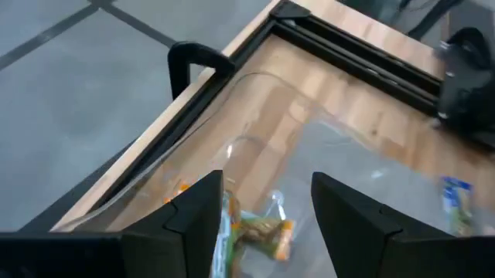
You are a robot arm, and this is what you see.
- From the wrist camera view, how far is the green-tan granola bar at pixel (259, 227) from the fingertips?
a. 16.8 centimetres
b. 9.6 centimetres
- a
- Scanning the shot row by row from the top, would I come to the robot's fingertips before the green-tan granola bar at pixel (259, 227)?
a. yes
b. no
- a
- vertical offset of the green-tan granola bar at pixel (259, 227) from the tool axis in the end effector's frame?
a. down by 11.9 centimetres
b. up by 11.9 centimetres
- a
